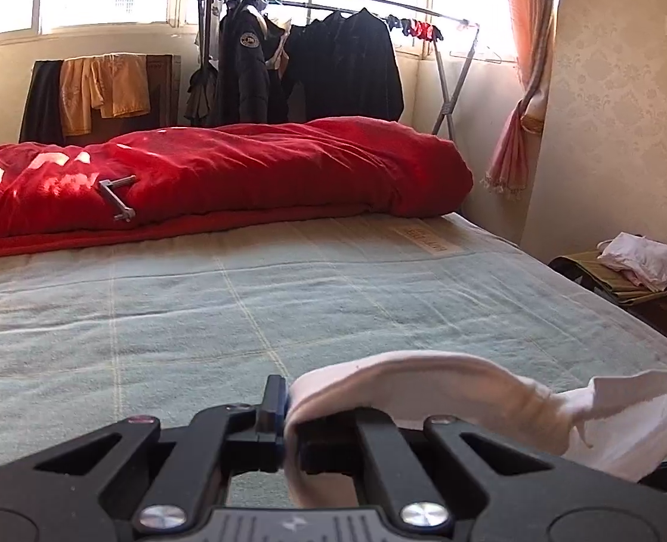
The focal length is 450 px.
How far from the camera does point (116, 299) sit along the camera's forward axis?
1.675ft

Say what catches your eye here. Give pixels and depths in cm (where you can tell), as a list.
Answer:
- pale green blanket (120, 332): 44.4 cm
- red duvet (156, 183): 72.6 cm
- white T-shirt (448, 386)

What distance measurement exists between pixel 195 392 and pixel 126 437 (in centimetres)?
31.2

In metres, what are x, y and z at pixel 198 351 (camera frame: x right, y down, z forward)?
(-0.136, 0.082, 0.433)

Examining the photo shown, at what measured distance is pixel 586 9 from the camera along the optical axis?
1423mm

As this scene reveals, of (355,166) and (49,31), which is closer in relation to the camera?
(355,166)

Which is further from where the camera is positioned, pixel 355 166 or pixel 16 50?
pixel 16 50

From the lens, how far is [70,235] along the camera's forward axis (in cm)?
65.2

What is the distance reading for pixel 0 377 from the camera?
0.339 metres

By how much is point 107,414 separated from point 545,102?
2.051m

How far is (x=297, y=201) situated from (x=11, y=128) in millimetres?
1934

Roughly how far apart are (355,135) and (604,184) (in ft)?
3.753

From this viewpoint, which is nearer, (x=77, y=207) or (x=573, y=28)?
(x=77, y=207)

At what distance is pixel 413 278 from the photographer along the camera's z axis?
2.171ft

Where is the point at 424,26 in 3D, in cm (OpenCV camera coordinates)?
(57.4, -146.4, 235.4)

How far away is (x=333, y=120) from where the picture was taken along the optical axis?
1206 mm

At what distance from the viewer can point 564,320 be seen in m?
0.586

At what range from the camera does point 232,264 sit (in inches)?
25.00
